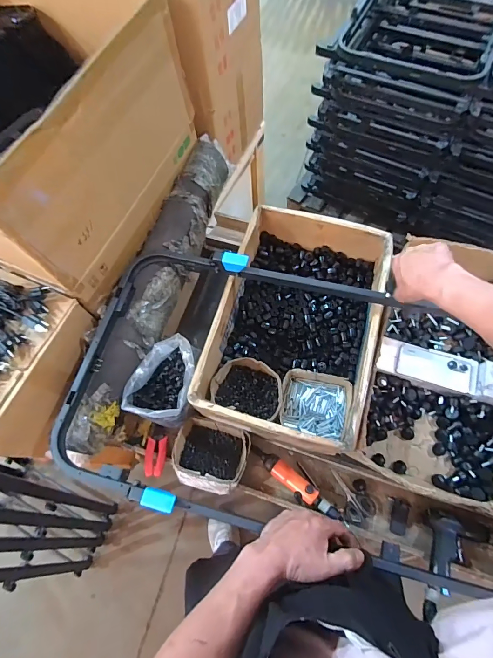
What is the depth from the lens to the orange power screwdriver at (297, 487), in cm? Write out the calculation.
Edges: (254, 446), (340, 520)
Real size parallel to the image plane ≈ 26.5 cm
Size in the image = √((340 - 254)² + (520 - 446)²) = 113 px
Focal length ≈ 350 px
Depth = focal length × real size / size in the image = 350 × 26.5 / 113 = 82.1 cm
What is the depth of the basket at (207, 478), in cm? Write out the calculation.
Edges: (173, 444), (245, 467)
Real size parallel to the image plane ≈ 17.5 cm
Size in the image = √((245 - 173)² + (467 - 444)²) = 76 px
Depth = focal length × real size / size in the image = 350 × 17.5 / 76 = 80.6 cm
